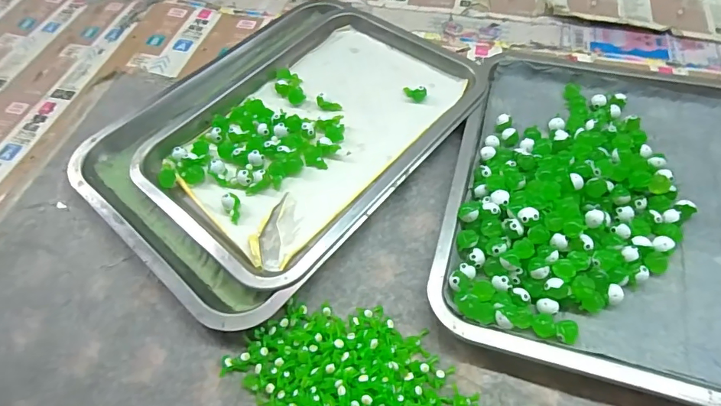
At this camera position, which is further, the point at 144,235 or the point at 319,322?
the point at 144,235

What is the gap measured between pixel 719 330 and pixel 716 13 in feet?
1.314

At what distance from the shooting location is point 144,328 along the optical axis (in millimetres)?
339

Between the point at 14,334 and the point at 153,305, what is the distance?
0.341 feet

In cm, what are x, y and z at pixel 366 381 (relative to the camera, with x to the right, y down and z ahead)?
(0.4, 11.8, 29.4)

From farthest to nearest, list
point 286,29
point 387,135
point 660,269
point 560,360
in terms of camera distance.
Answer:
point 286,29
point 387,135
point 660,269
point 560,360

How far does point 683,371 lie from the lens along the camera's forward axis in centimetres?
29.4

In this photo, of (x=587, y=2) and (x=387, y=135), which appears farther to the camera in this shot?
(x=587, y=2)

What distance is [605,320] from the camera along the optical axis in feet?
1.052

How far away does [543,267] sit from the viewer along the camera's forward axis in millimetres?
321

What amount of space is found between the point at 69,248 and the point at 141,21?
319 mm

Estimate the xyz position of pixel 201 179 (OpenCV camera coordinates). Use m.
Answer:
(-0.147, -0.022, 0.405)

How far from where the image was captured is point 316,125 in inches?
16.85

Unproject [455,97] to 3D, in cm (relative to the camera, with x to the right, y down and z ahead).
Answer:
(9.6, -10.7, 43.9)

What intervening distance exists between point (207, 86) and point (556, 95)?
36.5 centimetres

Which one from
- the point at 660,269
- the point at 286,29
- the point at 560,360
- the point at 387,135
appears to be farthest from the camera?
the point at 286,29

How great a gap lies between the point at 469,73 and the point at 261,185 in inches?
9.12

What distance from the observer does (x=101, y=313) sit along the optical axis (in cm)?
34.7

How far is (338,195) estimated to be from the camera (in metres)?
0.391

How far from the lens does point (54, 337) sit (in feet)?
1.107

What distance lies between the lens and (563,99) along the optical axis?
0.437 metres

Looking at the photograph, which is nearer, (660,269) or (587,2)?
(660,269)

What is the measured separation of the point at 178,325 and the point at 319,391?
12.4 cm
